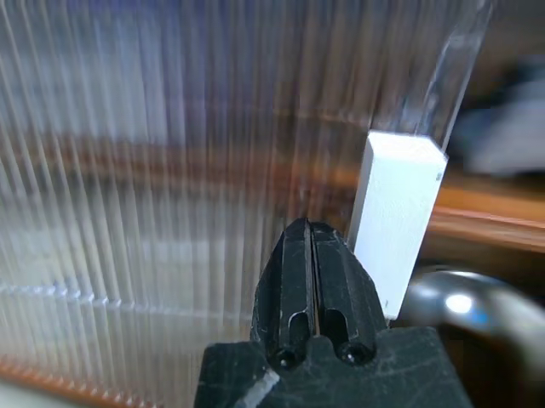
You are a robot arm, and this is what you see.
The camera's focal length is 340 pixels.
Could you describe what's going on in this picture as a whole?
A black two-fingered gripper is in front of a clear, ribbed panel with a white rectangular block near its right edge. Behind the panel are blurry wooden shelf-like strips, and a shiny rounded metallic object sits at the lower right.

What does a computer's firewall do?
It monitors network traffic and blocks connections that its rules don't allow.

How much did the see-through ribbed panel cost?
I can't tell its price from a photo.

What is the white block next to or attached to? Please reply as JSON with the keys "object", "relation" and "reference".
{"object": "white block", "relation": "on, near the right edge of", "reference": "clear ribbed panel"}

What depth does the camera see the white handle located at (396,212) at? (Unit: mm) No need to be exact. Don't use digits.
One hundred millimetres.

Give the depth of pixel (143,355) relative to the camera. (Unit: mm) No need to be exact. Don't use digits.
Two hundred eight millimetres.

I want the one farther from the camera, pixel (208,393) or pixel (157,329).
Pixel (157,329).

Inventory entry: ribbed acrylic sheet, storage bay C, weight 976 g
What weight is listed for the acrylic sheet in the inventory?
976 g

